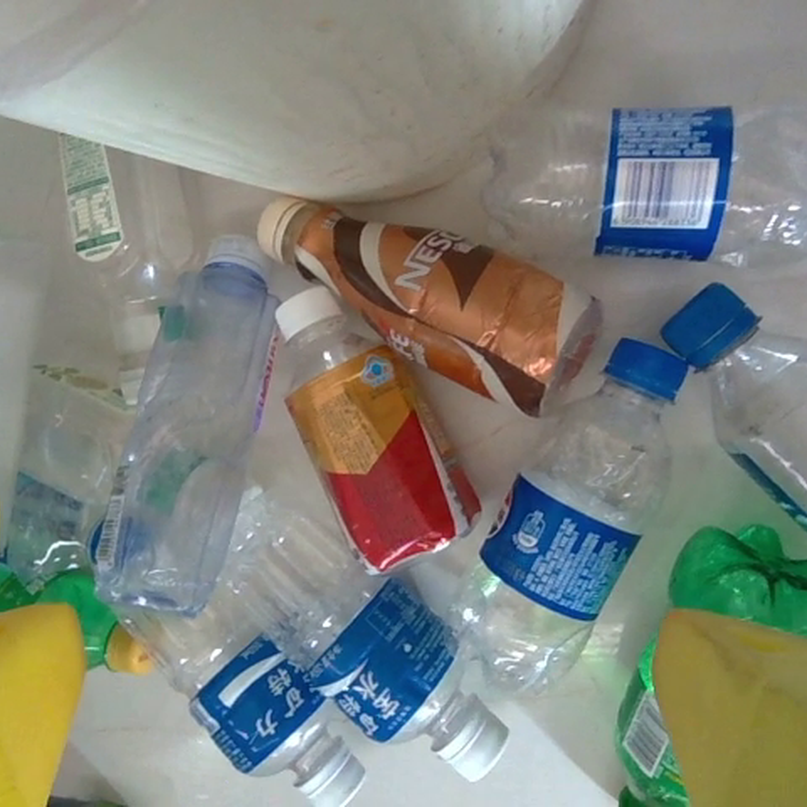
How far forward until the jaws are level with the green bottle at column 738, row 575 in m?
about 0.120 m
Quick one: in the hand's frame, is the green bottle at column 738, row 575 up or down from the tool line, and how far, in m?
down: 0.093 m
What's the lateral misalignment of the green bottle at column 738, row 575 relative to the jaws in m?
right: 0.137 m
